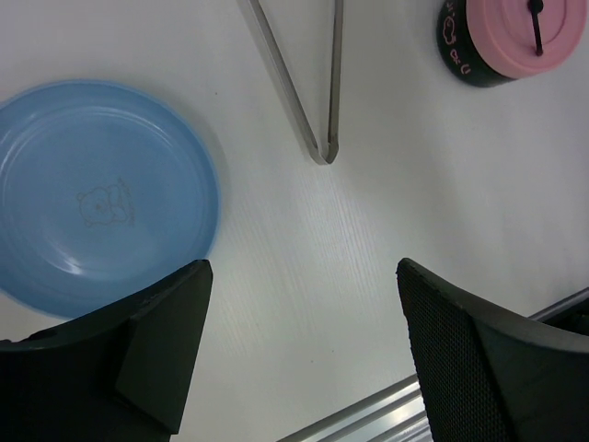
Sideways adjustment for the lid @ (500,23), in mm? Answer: Right by 182 mm.
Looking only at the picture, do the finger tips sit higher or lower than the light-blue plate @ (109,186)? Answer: Lower.
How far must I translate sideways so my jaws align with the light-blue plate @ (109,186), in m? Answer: Left by 0.169 m.
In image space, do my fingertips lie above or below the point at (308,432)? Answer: Above.
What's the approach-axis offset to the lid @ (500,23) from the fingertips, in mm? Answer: Approximately 271 mm.
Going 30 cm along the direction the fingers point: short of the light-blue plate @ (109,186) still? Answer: No.
